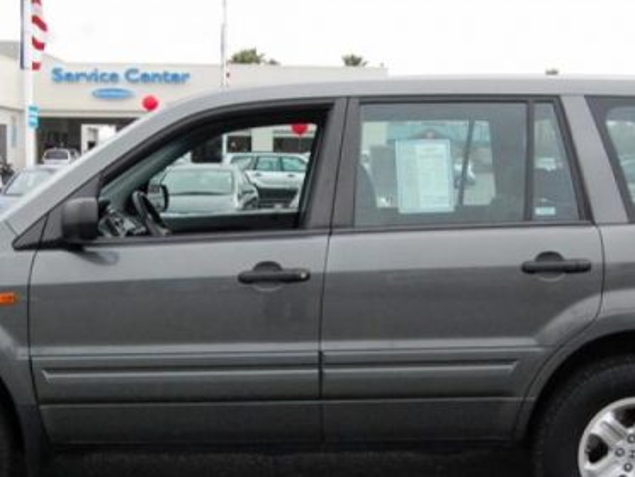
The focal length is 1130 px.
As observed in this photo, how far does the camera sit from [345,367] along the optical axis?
4653 millimetres

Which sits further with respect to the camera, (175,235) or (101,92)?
(101,92)

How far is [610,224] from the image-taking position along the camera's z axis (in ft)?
15.7

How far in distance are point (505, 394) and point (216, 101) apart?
1759 mm

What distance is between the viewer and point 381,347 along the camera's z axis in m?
4.66

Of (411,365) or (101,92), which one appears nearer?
(411,365)

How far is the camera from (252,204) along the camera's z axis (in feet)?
18.1

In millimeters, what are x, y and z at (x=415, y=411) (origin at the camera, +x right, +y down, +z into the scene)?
(412, 730, 4716)

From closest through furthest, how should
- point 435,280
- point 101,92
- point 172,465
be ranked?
point 435,280 → point 172,465 → point 101,92

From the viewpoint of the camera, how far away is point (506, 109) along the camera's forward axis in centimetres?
492

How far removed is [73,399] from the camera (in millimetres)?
4642

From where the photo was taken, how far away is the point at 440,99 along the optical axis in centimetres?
490

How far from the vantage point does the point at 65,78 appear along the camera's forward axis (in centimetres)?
5689

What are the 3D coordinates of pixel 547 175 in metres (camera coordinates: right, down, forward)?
(0.98, -0.26, 4.85)

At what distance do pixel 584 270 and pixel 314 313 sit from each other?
3.71 ft

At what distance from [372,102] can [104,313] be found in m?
1.45

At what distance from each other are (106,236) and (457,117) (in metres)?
1.59

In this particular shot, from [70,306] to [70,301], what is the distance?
0.02m

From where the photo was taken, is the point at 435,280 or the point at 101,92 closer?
the point at 435,280

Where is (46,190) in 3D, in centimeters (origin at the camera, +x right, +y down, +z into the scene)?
(-116, -20, 484)

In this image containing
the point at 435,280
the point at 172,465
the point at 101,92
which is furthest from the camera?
the point at 101,92

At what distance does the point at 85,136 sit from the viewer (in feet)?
176

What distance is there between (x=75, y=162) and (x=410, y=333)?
1.63m
